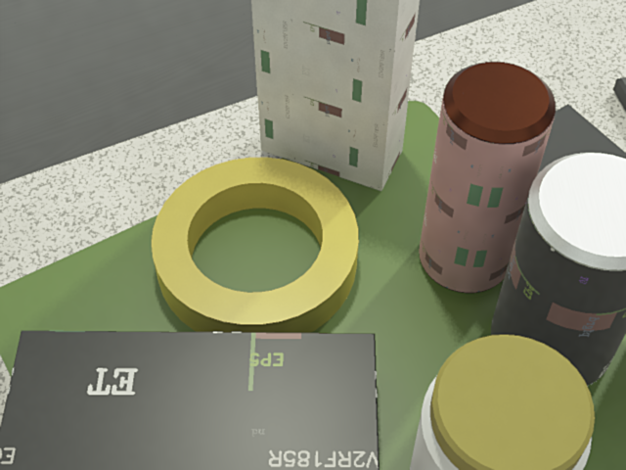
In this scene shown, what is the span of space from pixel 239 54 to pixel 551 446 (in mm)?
741

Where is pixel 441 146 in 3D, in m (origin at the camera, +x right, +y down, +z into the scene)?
(0.062, -0.043, 0.470)

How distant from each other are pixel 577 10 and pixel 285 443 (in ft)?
1.32

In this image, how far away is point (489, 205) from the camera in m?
0.48

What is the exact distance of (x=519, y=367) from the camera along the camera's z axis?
1.327 ft

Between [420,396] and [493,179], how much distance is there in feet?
0.41

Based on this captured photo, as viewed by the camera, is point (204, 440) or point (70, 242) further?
point (70, 242)

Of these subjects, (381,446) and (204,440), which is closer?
(204,440)

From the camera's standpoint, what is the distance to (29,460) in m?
0.45

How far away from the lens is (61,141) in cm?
102.6

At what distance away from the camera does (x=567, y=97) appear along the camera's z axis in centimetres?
63.7

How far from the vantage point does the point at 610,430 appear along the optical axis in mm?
498

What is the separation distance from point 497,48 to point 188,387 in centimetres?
33.7

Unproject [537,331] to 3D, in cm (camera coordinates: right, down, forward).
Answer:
(10.9, 4.7, 47.0)

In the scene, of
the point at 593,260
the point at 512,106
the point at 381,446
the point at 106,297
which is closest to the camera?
the point at 593,260

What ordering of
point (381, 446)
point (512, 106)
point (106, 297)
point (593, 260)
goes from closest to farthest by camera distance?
point (593, 260), point (512, 106), point (381, 446), point (106, 297)

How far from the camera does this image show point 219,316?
1.672 feet

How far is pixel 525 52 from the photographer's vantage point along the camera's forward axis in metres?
0.66

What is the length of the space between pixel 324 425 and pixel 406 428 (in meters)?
0.06

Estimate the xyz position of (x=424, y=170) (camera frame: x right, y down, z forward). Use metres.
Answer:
(0.069, -0.040, 0.600)

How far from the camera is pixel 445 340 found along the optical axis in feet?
1.74

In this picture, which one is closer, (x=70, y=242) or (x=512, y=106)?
(x=512, y=106)
